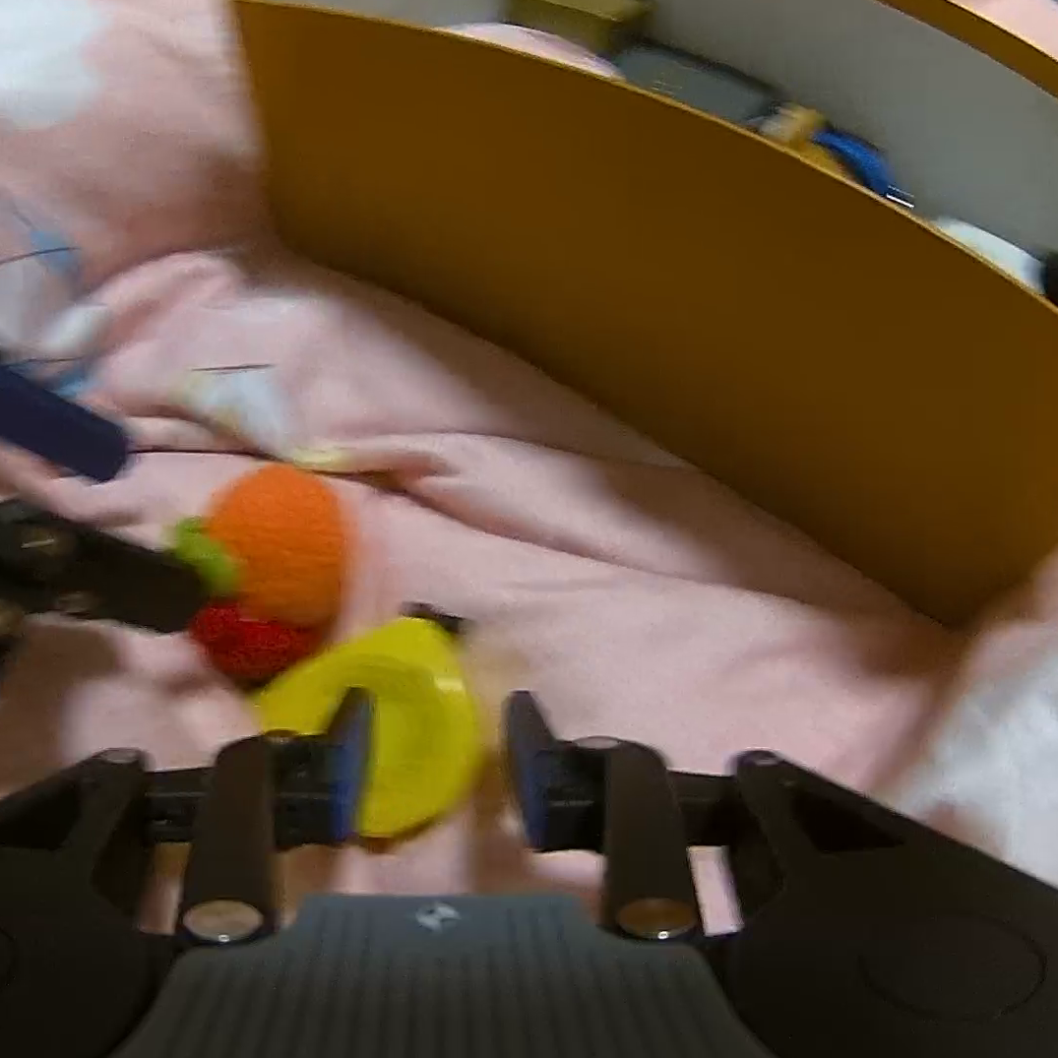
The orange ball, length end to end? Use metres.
0.04 metres

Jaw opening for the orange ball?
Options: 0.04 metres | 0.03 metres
0.03 metres

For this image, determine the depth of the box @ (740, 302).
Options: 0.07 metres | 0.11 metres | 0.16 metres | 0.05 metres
0.16 metres

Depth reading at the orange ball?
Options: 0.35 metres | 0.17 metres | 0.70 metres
0.17 metres

